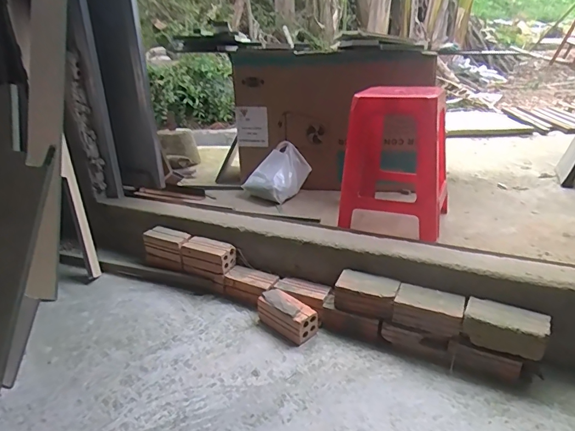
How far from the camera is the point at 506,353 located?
100.2cm

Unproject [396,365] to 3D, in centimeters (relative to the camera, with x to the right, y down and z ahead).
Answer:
(28.6, 39.2, 109.1)

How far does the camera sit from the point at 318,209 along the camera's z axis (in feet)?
5.661

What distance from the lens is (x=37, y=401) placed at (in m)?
1.030

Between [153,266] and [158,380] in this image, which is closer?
[158,380]

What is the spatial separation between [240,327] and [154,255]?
1.529 ft

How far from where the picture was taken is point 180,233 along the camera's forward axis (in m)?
1.482

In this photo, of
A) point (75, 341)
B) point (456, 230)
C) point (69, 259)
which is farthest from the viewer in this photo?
point (69, 259)

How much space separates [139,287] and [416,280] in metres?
0.936

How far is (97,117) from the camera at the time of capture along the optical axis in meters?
1.682

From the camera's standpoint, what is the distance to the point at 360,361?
3.631 ft

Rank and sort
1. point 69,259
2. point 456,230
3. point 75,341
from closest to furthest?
point 75,341
point 456,230
point 69,259

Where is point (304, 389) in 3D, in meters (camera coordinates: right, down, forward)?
(0.041, 0.425, 1.027)

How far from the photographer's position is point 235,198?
1.863m

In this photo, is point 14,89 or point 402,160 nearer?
point 14,89

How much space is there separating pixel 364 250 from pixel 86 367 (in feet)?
2.684

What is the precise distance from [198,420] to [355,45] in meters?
1.392

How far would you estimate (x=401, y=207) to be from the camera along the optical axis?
137.6 centimetres

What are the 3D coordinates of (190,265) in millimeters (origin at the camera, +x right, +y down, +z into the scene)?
(-336, 173, 1478)

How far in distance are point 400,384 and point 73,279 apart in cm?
117.7

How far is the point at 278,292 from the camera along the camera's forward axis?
1.275 m

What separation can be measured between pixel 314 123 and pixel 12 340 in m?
1.291

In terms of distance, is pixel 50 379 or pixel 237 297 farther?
pixel 237 297
